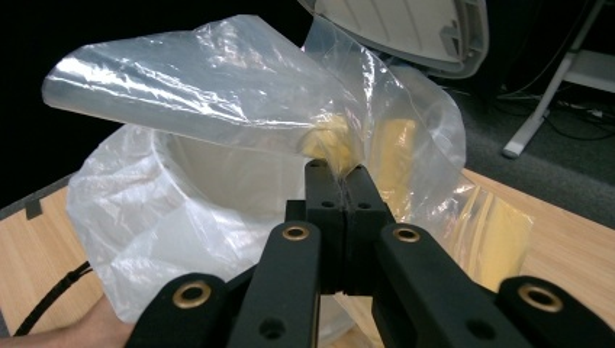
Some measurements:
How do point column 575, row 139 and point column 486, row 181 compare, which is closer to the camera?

point column 486, row 181

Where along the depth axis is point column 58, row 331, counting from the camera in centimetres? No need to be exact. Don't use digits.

thirty-three centimetres

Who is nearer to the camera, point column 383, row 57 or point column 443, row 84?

point column 383, row 57

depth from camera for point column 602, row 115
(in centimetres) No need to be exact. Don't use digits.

one hundred fifty-five centimetres

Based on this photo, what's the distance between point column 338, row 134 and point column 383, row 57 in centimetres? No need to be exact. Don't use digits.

eighteen centimetres

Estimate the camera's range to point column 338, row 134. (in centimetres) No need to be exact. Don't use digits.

twelve centimetres

